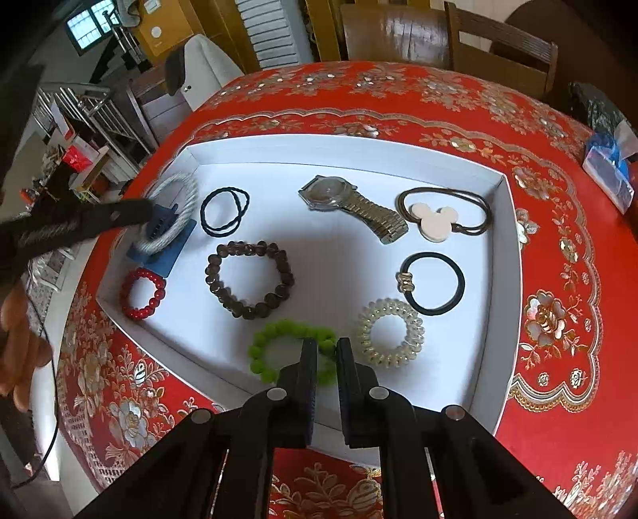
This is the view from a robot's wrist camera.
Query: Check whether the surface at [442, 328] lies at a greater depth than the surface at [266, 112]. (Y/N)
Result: N
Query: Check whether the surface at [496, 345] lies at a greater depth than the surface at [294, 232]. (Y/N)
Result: N
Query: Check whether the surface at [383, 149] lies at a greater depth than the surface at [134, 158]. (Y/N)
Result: N
